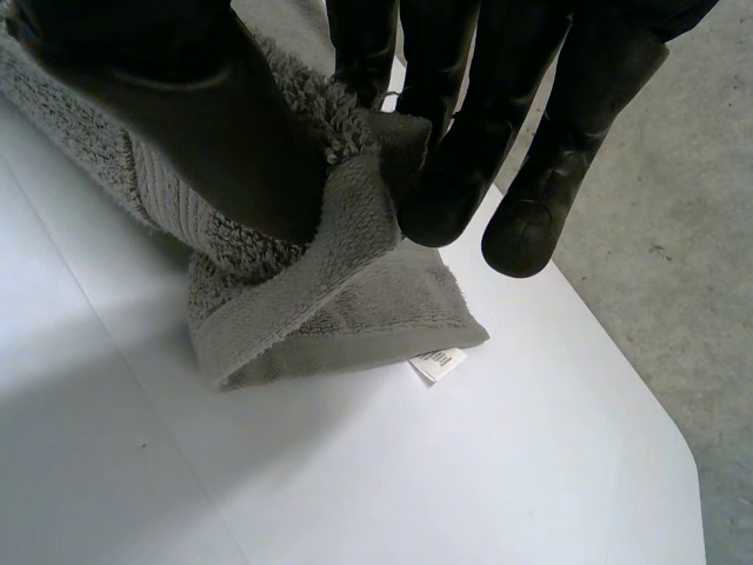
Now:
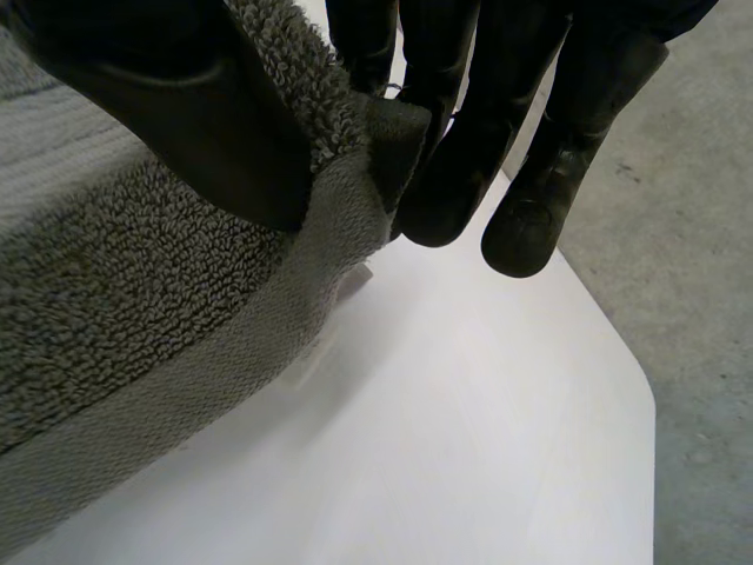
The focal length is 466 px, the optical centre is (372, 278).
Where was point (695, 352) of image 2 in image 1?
[733, 418]
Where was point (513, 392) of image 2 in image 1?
[575, 458]
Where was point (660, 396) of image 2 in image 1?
[700, 459]
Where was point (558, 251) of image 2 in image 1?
[596, 320]
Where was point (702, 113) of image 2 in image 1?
[726, 202]
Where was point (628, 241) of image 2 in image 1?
[663, 313]
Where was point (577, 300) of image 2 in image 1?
[617, 368]
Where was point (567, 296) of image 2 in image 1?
[609, 364]
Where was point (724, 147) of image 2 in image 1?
[748, 232]
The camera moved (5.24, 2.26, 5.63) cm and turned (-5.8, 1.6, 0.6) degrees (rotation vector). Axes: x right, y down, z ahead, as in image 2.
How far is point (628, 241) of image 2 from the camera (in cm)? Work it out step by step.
Match in image 1: (663, 313)
Lens distortion: small
Without the rotation = (663, 313) rotated by (5.8, -1.6, -0.6) degrees = (645, 263)
Parallax in y = 263 - 241 = 22 px
Pixels from centre = 263 - 278 = -15 px
Depth = (focal length · move down - pixels from centre · move ahead) / parallax = (466 · 2.26 - (-15) · 5.63) / 22 = (1053.16 - (-84.45)) / 22 = 1137.61 / 22 = 51.7 cm
